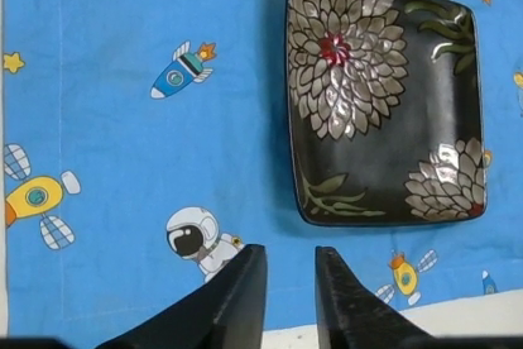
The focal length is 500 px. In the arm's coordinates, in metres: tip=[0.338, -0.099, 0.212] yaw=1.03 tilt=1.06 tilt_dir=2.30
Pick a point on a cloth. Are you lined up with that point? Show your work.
Cloth: pixel (144, 61)
Spot straight below the gripper: (158, 253)
Error right in the picture ≈ -0.013 m
Error up in the picture ≈ 0.125 m
Picture right, in the arm's axes = (cos(yaw), sin(yaw)) = (cos(1.03), sin(1.03)) = (0.515, 0.857)
Picture up, in the arm's axes = (-sin(yaw), cos(yaw)) = (-0.857, 0.515)
Move = error right × picture right + error up × picture up = -0.013 × (0.515, 0.857) + 0.125 × (-0.857, 0.515) = (-0.114, 0.053) m
Target = tip + move = (0.338, -0.099) + (-0.114, 0.053) = (0.224, -0.046) m
Length of the move = √((-0.114)² + 0.053²) = 0.126 m
Lined up (within 0.02 m)? 0.126 ≥ 0.02, so no
